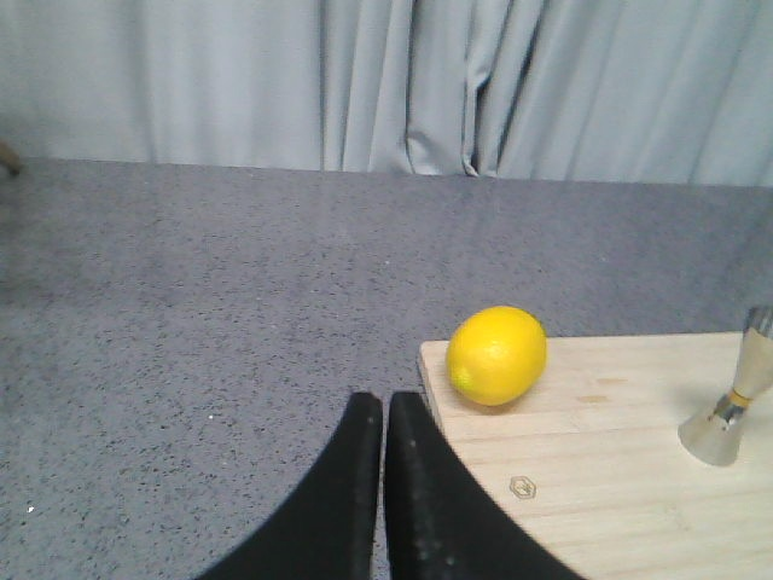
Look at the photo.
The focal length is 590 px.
TCP to the wooden board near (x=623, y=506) along tool axis: 20.9 centimetres.
the lemon offset from the fingertips along pointing direction: 26.4 centimetres.
fingertips to the jigger: 38.9 centimetres.
fingertip-to-wooden board lateral offset: Right by 15.6 centimetres.
the lemon lateral side vs the fingertips: Right.
